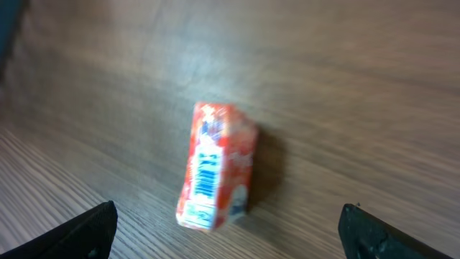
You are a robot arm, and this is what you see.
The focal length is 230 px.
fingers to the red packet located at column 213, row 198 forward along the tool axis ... 30 millimeters.
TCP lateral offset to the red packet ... Left by 8 millimeters.
